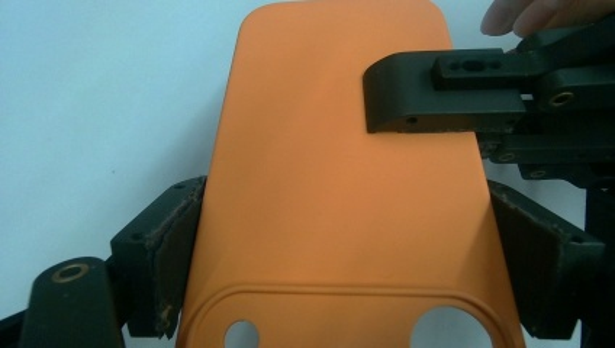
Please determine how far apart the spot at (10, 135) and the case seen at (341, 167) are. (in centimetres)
Roughly 19 centimetres in a straight line.
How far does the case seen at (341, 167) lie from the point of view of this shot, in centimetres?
Approximately 8 centimetres.
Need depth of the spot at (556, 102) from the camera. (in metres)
Maybe 0.08 metres.
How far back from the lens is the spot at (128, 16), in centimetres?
22 centimetres from the camera.
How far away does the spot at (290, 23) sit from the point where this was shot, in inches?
Around 4 inches.
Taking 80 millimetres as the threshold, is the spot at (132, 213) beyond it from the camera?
yes
